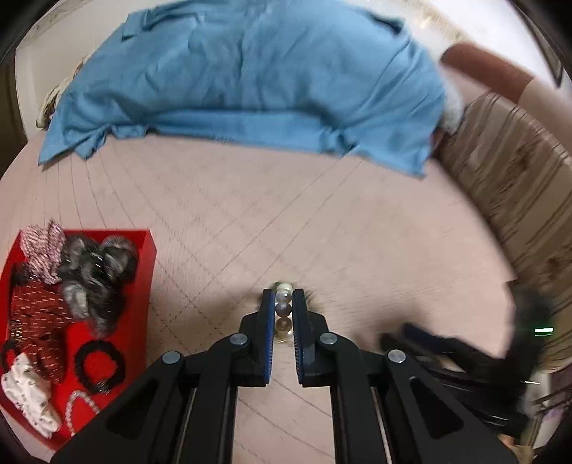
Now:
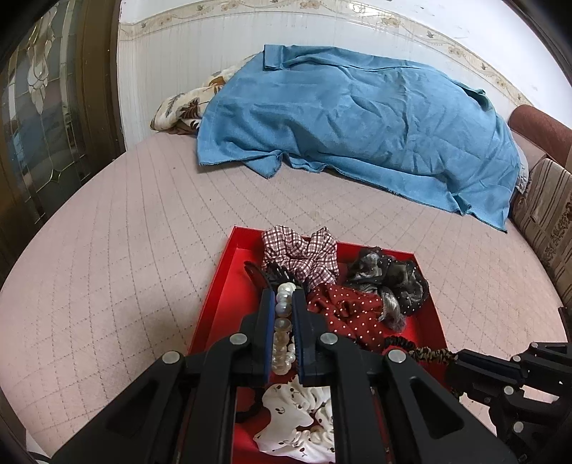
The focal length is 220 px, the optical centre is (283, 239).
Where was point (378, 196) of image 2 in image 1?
[198, 149]
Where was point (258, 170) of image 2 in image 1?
[80, 154]
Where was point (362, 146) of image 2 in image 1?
[185, 94]
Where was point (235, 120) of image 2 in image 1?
[74, 106]
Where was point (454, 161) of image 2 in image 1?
[323, 86]
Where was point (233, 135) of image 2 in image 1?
[71, 122]
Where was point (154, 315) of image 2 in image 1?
out of view
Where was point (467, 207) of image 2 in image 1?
[351, 146]
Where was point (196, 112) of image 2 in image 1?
[54, 106]
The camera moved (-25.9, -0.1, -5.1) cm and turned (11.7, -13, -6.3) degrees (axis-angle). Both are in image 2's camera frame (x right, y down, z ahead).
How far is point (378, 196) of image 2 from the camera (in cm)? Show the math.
Same point in image 1: (198, 149)
Lens distortion: too large to triangulate
Depth ≈ 43.7 cm
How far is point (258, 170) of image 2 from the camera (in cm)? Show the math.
Same point in image 1: (80, 154)
Lens distortion: too large to triangulate
Depth ≈ 43.0 cm
